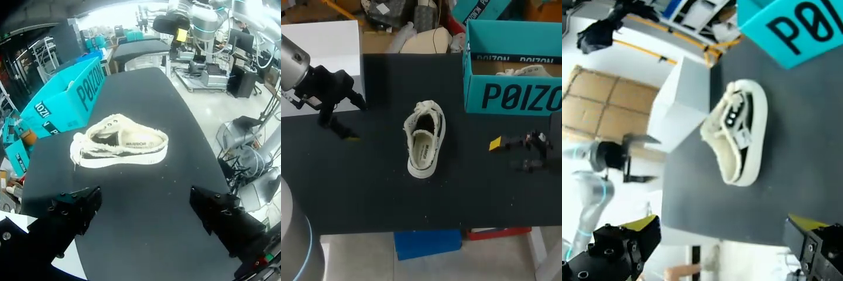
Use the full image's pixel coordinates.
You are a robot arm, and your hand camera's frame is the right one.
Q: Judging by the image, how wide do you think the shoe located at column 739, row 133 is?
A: 14.2 cm.
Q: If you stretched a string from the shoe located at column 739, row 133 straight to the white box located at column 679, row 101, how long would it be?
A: 28.9 cm.
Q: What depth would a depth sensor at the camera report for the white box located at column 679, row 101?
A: 51.7 cm.
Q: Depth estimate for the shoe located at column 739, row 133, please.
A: 33.0 cm.
